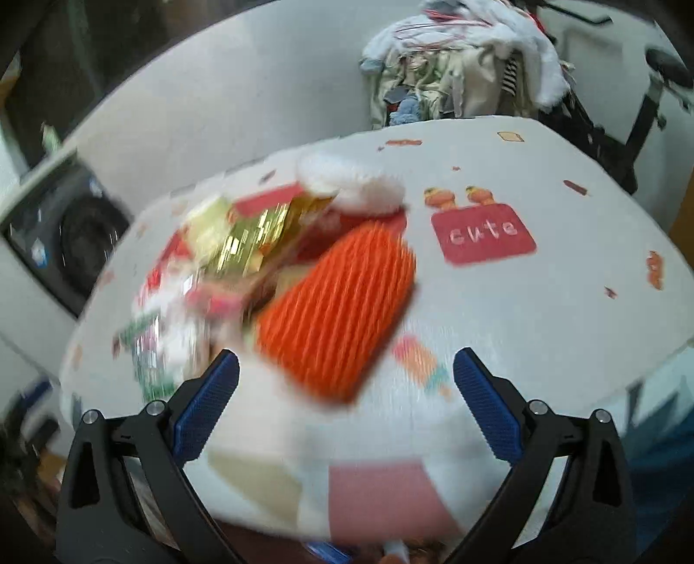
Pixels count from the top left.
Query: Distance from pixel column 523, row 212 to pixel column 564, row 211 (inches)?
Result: Approx. 2.2 inches.
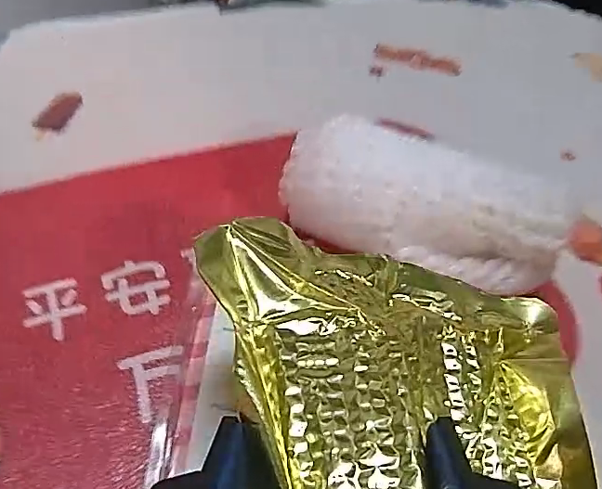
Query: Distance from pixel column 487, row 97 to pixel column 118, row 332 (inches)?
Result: Approx. 11.1 inches.
